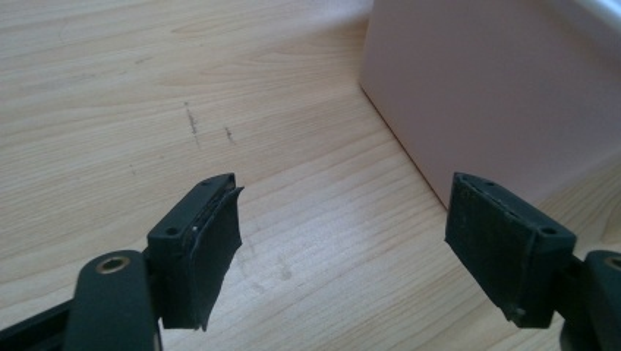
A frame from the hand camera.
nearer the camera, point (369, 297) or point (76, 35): point (369, 297)
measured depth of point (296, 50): 262 millimetres
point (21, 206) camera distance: 181 millimetres
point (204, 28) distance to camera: 267 millimetres
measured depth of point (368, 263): 181 millimetres
